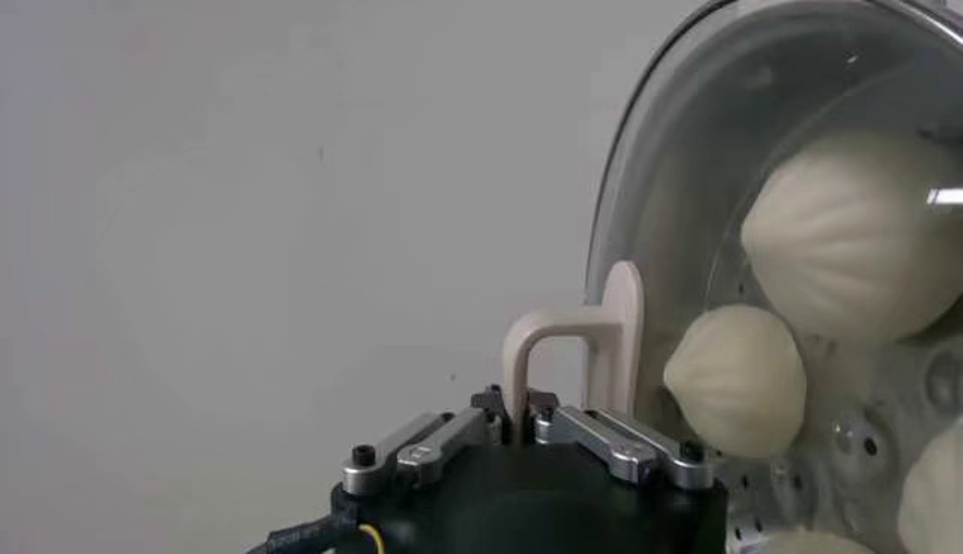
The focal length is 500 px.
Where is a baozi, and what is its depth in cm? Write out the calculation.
Location: (733, 378)
Edge pixels: (685, 416), (796, 351)
Span in the image = sqrt((796 - 685)^2 + (416 - 351)^2) = 129 px
Actual span: about 6.2 cm
Depth = focal length * actual span / span in the image = 500 * 6.2 / 129 = 24.0 cm
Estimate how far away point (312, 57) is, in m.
0.479
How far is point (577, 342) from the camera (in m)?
0.521
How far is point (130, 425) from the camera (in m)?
0.517
